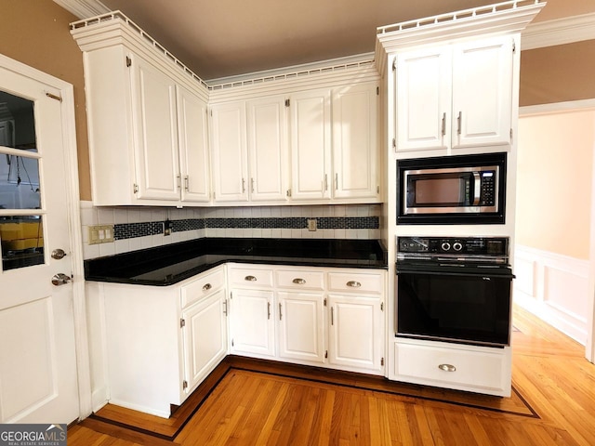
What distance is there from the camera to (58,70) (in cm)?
150

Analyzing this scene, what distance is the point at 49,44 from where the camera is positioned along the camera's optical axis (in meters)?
1.46

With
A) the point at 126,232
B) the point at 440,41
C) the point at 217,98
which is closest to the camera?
the point at 440,41

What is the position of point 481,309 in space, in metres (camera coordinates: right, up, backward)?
(1.17, -0.55, -1.62)

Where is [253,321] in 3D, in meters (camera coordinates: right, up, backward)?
(-0.37, -0.82, -2.13)

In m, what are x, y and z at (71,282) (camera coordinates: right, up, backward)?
(-1.39, -0.37, -1.56)

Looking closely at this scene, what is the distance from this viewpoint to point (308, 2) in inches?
67.7

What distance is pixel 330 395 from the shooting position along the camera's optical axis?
5.84 ft

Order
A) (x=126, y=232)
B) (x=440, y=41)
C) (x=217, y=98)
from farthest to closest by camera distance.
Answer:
(x=217, y=98)
(x=126, y=232)
(x=440, y=41)

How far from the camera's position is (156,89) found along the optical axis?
1.80 meters

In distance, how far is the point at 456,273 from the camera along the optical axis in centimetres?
161

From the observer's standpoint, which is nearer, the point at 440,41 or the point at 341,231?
the point at 440,41

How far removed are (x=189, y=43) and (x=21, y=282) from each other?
2.06m

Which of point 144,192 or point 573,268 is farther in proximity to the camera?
point 573,268

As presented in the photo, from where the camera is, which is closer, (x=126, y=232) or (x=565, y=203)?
(x=126, y=232)

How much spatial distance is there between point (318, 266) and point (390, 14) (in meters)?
1.94

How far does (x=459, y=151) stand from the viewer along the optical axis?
1648 millimetres

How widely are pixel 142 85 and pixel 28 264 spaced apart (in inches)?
49.6

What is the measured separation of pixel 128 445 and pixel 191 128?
7.20 feet

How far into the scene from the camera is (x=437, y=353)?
1734 mm

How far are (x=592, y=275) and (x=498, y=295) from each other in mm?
1340

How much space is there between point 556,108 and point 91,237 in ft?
11.7

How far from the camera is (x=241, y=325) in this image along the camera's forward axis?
2158 mm
